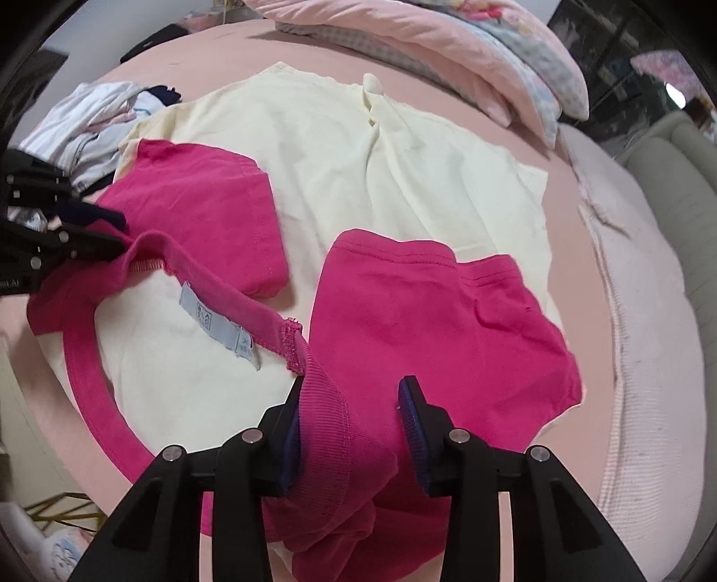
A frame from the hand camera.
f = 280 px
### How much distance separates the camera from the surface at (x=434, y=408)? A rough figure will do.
around 9 cm

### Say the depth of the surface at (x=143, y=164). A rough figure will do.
around 17 cm

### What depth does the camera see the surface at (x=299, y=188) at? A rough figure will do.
around 21 cm

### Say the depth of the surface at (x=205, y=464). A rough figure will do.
around 6 cm

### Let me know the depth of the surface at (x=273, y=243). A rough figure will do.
around 16 cm

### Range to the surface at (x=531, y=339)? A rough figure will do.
around 17 cm

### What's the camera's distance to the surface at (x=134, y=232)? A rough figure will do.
around 14 cm

